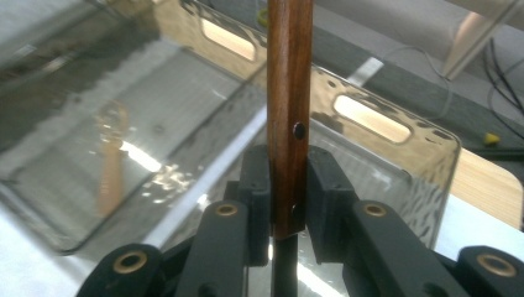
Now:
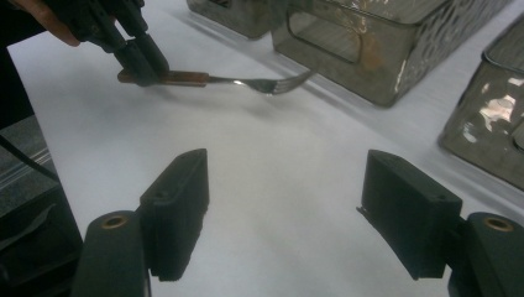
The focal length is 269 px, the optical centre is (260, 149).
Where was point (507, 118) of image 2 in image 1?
out of view
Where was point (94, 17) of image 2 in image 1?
out of view
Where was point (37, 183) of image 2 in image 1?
out of view
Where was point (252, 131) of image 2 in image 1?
out of view
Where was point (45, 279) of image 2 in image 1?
out of view
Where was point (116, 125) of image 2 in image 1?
out of view
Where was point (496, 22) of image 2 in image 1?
[245, 134]
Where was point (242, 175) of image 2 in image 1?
out of view
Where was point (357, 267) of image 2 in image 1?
out of view
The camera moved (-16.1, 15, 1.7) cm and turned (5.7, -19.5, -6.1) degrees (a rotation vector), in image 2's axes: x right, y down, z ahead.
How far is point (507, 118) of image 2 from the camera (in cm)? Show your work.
In image 1: out of view, so can't triangulate
Depth by eye ≈ 15.1 cm
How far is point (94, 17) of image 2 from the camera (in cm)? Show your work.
In image 1: out of view, so can't triangulate
Depth by eye ≈ 20.7 cm
